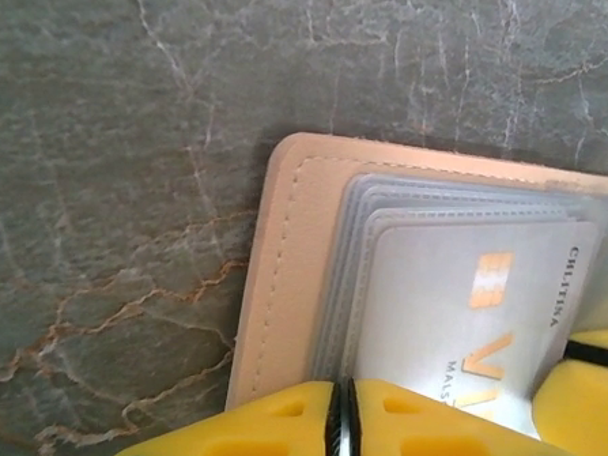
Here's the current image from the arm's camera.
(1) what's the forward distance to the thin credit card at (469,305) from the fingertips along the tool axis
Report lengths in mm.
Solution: 14 millimetres
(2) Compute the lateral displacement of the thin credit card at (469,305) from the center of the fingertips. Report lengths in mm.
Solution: right 24 millimetres
